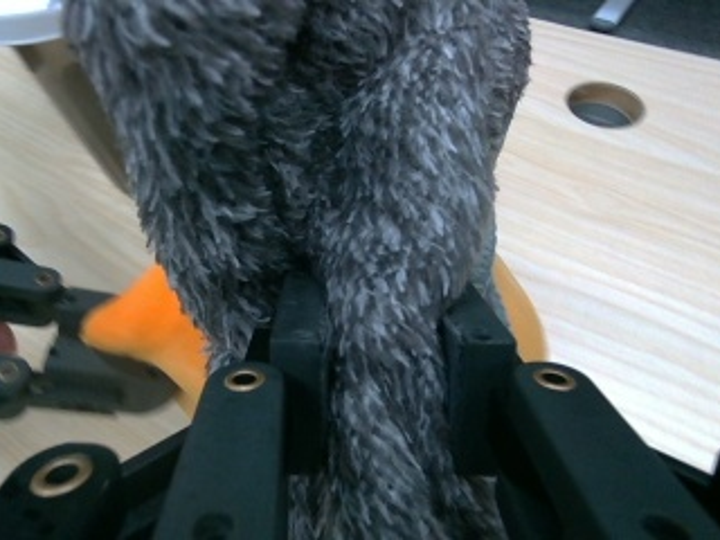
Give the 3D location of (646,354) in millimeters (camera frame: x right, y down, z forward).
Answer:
(135, 40, 238)

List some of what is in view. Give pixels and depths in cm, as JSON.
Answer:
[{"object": "grey fur", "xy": [327, 136], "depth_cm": 8.4}, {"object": "orange plush", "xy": [149, 322], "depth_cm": 13.7}]

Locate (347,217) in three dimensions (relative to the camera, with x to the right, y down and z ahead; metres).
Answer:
(-0.002, -0.009, 0.082)

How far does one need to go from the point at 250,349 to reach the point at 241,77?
4.4cm

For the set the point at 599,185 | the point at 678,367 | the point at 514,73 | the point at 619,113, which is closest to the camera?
the point at 514,73

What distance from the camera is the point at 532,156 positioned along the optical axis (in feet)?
1.03

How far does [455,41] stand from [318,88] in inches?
0.93

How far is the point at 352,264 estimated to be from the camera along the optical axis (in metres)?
0.08

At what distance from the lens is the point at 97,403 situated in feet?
0.46

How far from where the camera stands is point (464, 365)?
7.4cm

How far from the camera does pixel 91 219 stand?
294mm

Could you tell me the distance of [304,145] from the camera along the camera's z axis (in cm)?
8.2

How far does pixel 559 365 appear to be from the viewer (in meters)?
0.07

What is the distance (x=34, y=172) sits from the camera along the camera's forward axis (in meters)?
0.32

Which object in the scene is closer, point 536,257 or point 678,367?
point 678,367

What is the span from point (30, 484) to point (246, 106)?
0.06 metres

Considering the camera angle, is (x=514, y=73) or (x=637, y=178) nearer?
(x=514, y=73)

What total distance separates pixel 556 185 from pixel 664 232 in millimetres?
62
